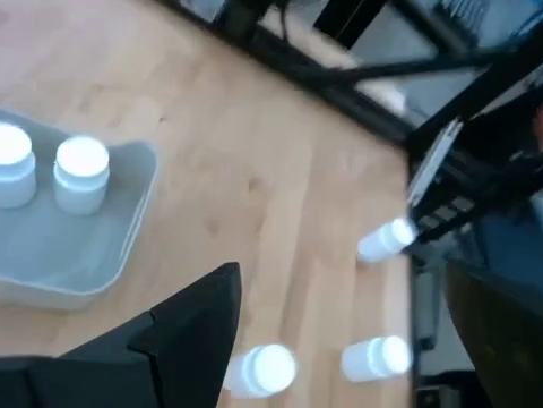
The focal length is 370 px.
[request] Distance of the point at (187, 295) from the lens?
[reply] 3.3 in
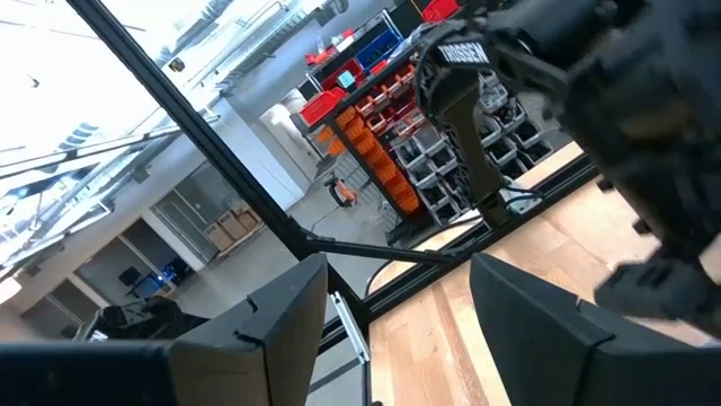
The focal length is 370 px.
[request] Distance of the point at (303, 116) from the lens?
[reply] 103.1 in
